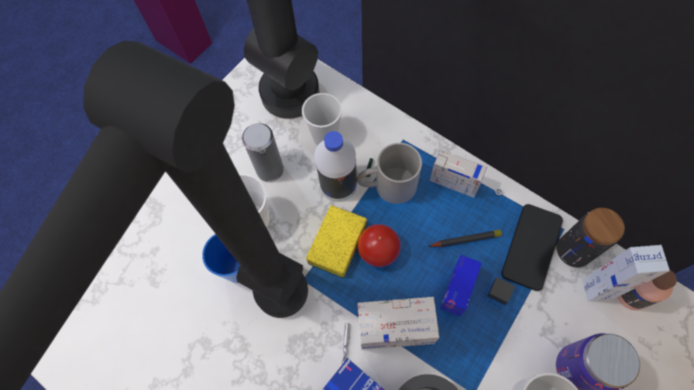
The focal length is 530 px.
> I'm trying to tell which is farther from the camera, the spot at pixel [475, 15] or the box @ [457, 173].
the spot at pixel [475, 15]
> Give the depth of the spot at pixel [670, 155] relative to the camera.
115.8 cm
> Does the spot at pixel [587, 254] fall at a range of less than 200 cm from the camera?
yes
